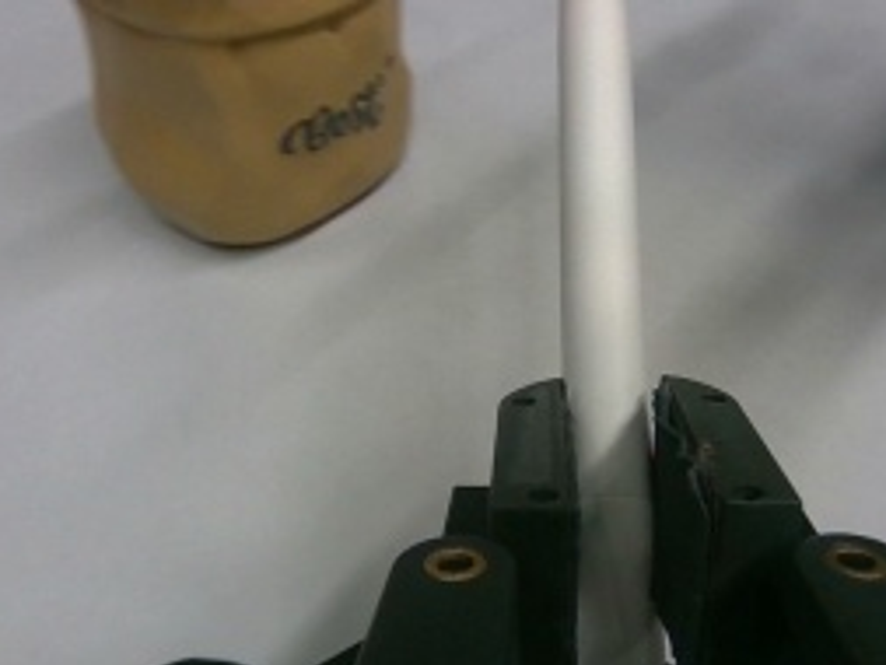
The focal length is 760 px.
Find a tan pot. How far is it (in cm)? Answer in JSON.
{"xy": [253, 89], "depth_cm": 17.1}
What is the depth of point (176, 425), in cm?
17.8
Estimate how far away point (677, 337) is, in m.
0.21
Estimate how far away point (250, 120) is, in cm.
17.6
